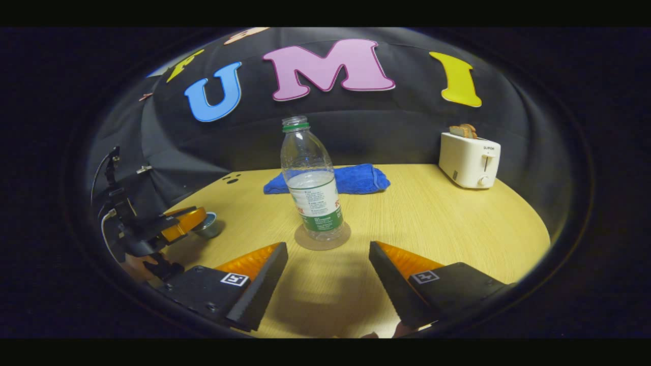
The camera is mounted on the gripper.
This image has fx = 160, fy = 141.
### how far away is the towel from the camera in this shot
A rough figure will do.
around 17 in

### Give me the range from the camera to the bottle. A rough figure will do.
around 8 in

